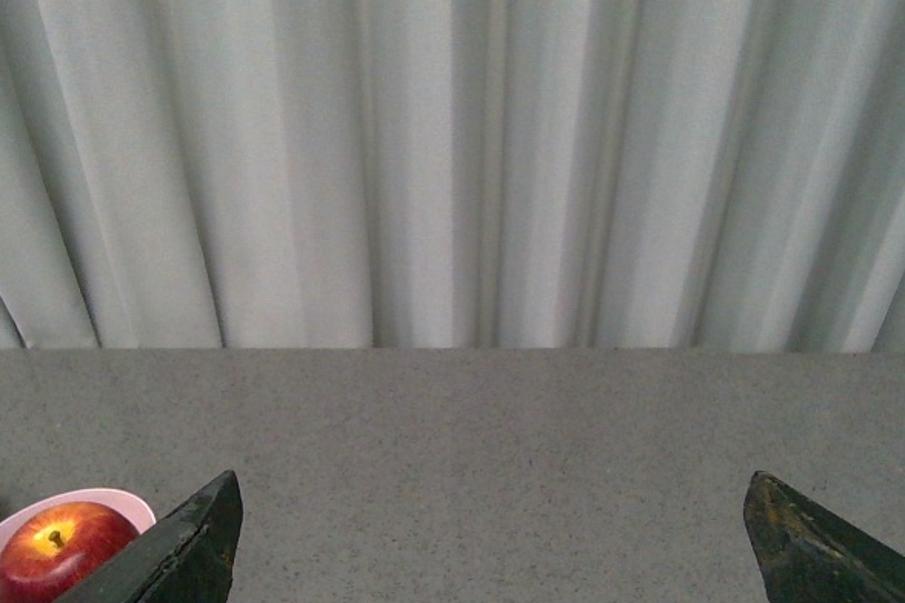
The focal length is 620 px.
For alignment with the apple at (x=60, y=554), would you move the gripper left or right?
left
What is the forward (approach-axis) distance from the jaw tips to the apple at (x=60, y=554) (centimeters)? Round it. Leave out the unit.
17
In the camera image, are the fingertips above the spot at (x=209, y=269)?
no
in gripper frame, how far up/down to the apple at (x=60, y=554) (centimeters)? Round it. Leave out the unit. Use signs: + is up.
-21
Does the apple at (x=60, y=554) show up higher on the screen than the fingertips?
no
